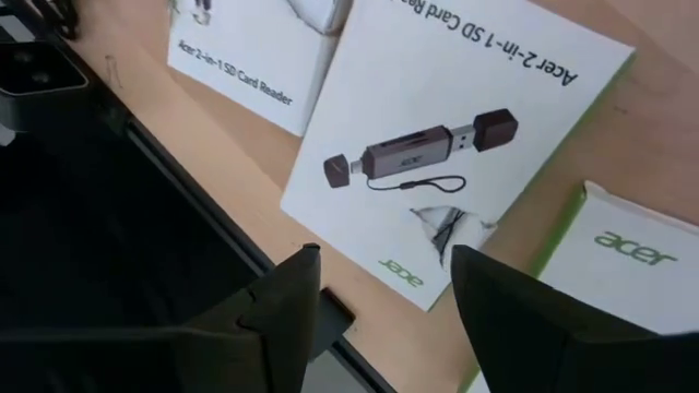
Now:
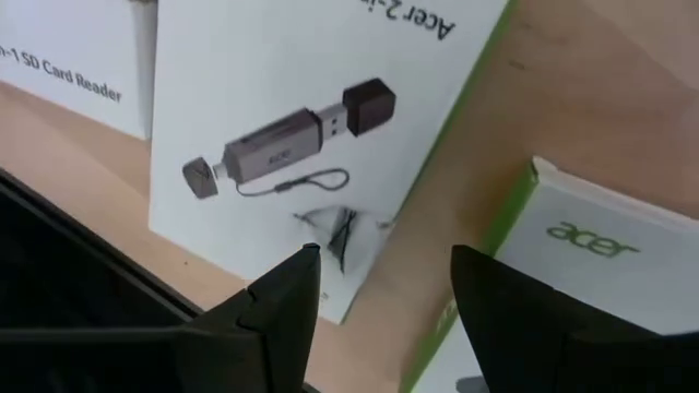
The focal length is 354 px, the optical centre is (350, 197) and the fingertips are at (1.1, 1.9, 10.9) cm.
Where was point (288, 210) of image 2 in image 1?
[407, 205]
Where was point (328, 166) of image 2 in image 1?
[449, 173]
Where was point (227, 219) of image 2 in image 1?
[351, 207]
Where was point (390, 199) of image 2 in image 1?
[498, 205]
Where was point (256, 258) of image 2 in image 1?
[367, 242]
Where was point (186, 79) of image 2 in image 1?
[348, 94]
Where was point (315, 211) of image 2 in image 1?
[428, 208]
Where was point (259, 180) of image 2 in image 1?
[388, 178]
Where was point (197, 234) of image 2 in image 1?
[318, 216]
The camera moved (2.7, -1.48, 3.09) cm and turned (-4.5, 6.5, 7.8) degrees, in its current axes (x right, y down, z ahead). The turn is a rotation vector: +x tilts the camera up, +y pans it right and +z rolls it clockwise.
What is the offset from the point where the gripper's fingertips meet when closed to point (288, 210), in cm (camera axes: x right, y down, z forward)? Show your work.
In image 1: (407, 205)
Lens distortion: small
With the camera's turn undone = (407, 205) rotated by (4.5, -6.5, -7.8) degrees = (365, 172)
Shift in x = 365 - 288 = 77 px
Pixels from centre = 365 - 350 = 15 px
Depth = (focal length · move right - pixels from centre · move ahead) / shift = (354 · 2.7 - 15 · 3.09) / 77 = (955.8 - 46.35) / 77 = 909.45 / 77 = 11.8 cm
Right of the camera = (x - centre x) · depth / focal length = (288 - 350) · 11.8 / 354 = -2.1 cm
Down from the camera = (y - centre y) · depth / focal length = (210 - 197) · 11.8 / 354 = 0.4 cm
Offset = (right, down, depth) - fingertips = (-2.1, 0.4, 11.8) - (1.1, 1.9, 10.9) = (-3.2, -1.5, 0.9) cm
Is that point where the fingertips would close? maybe
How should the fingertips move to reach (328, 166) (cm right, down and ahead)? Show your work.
In image 1: (449, 173)
Lens distortion: small
With the camera's turn undone = (449, 173) rotated by (4.5, -6.5, -7.8) degrees = (402, 135)
Shift in x = 402 - 328 = 74 px
Pixels from centre = 402 - 350 = 52 px
Depth = (focal length · move right - pixels from centre · move ahead) / shift = (354 · 2.7 - 52 · 3.09) / 74 = (955.8 - 160.68) / 74 = 795.12 / 74 = 10.7 cm
Right of the camera = (x - centre x) · depth / focal length = (328 - 350) · 10.7 / 354 = -0.7 cm
Down from the camera = (y - centre y) · depth / focal length = (166 - 197) · 10.7 / 354 = -0.9 cm
Offset = (right, down, depth) - fingertips = (-0.7, -0.9, 10.7) - (1.1, 1.9, 10.9) = (-1.8, -2.8, -0.2) cm
Is that point where the fingertips would close? no
